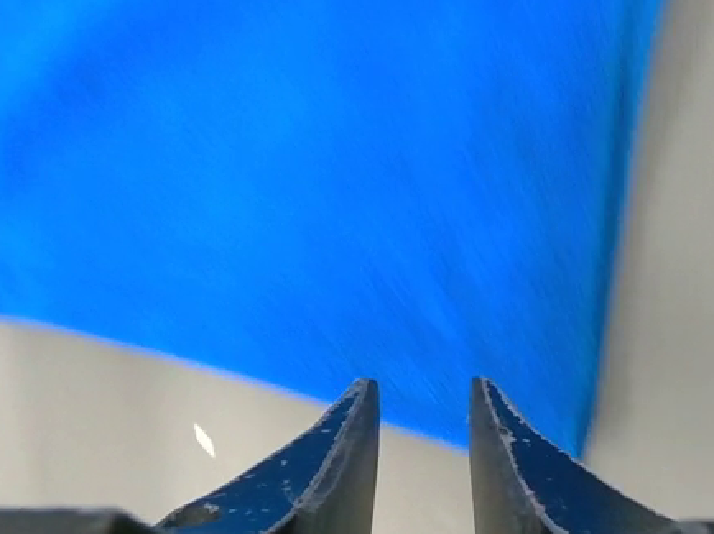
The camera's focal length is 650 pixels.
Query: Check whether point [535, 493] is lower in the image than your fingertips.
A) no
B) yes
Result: B
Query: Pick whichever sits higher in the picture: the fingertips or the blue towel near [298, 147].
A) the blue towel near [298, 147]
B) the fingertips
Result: A
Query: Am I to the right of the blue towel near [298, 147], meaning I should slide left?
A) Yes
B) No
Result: A
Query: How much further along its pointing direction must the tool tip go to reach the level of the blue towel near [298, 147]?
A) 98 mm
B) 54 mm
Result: A
